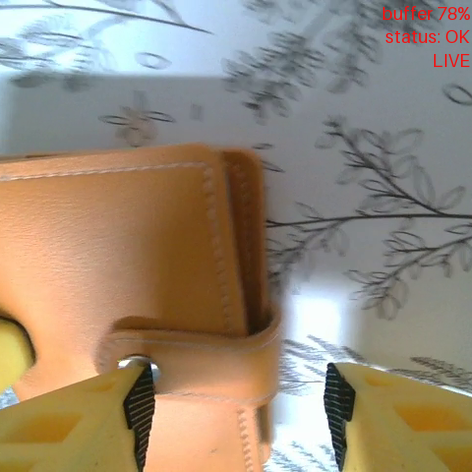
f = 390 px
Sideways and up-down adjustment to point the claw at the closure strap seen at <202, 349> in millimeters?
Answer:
9 millimeters left, then 11 millimeters up
